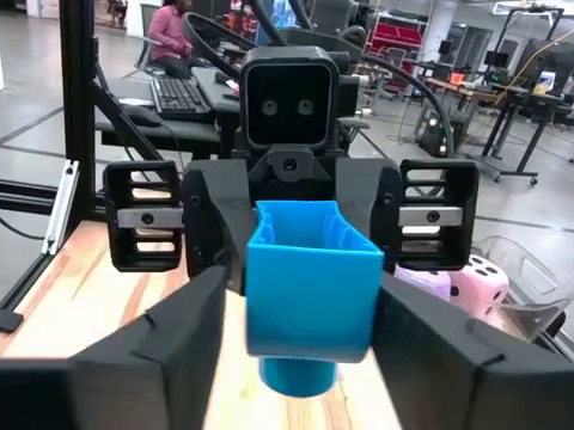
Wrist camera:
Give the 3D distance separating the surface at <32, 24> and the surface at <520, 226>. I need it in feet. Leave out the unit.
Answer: 23.9
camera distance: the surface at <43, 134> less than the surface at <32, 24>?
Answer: Yes.
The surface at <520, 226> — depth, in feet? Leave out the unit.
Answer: 11.9
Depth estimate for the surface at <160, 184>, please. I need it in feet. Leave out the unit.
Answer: 0.7
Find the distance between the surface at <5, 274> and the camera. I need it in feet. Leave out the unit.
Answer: 5.8
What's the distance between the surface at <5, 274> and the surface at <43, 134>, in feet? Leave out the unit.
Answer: 6.7
